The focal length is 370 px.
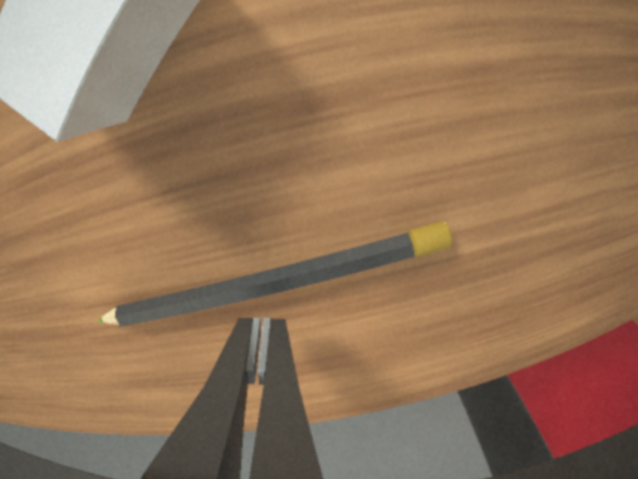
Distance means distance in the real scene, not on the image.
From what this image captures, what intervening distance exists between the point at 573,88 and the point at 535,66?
20 mm

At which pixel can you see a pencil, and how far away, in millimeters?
[286, 276], 121 millimeters

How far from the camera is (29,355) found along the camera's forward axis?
0.485ft

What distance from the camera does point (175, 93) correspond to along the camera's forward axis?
103 millimetres

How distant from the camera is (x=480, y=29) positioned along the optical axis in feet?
0.322

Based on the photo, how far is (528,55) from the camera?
10.2 centimetres

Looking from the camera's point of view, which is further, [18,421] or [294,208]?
[18,421]

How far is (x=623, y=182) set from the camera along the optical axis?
123 mm

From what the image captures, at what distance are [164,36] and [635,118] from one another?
18.5 centimetres

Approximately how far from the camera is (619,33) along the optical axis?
0.315ft

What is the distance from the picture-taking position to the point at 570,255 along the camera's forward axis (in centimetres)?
13.6

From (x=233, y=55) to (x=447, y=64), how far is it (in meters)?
0.068

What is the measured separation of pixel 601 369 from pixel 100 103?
1484 millimetres

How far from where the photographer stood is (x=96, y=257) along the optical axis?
0.411 ft

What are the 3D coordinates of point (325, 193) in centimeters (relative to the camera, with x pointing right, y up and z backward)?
(0.2, 1.5, -11.9)

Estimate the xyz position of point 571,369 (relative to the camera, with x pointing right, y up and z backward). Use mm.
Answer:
(906, -468, -1035)

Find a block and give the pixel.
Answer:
(90,18)
